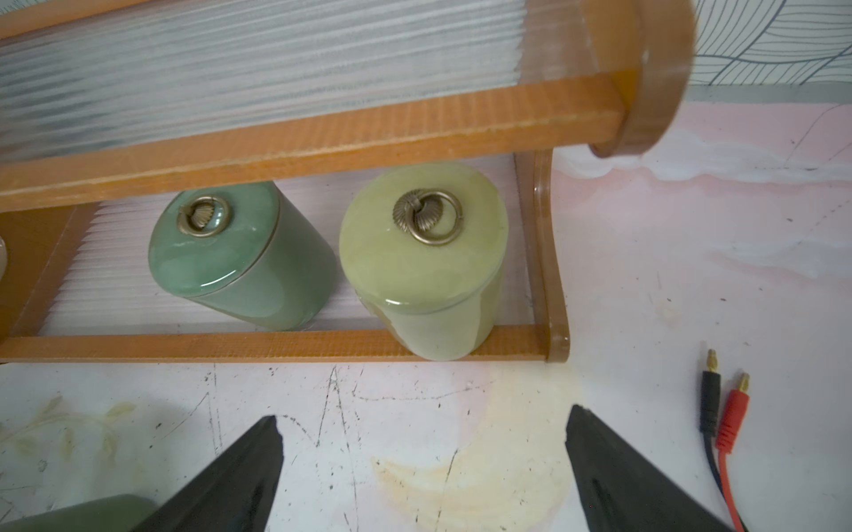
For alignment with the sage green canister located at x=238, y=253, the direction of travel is left.
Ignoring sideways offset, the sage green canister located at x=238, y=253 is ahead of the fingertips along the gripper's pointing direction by 7.6 cm.
